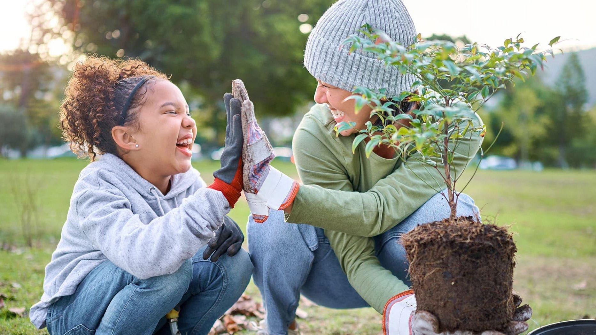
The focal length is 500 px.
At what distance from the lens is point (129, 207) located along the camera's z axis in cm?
198

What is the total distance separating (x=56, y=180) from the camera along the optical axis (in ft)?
39.6

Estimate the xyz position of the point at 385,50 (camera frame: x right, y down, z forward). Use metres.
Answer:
(0.27, -0.36, 1.54)

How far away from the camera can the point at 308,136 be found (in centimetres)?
232

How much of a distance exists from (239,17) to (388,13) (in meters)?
16.8

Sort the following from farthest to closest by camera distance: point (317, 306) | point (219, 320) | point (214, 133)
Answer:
1. point (214, 133)
2. point (317, 306)
3. point (219, 320)

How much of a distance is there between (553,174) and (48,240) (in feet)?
69.9

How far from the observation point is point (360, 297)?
2.54 meters

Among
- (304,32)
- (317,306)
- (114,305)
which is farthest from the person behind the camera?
(304,32)

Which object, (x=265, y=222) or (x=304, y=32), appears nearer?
(x=265, y=222)

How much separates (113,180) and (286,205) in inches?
29.2

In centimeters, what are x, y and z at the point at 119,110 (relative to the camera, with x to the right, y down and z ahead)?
(-78, -25, 216)

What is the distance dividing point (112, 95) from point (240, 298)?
1.88 metres

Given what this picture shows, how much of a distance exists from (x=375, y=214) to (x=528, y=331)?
154 cm

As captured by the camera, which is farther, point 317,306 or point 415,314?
point 317,306

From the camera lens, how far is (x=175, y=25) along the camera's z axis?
1521 cm

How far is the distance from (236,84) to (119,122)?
2.25 feet

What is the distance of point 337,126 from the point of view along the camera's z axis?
1.83 metres

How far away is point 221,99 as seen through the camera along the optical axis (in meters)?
21.0

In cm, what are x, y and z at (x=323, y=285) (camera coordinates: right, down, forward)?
(13, 59, 249)

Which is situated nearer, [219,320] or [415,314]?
[415,314]

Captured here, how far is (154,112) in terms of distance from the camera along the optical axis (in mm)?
2145

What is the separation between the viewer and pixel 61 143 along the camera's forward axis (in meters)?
38.3
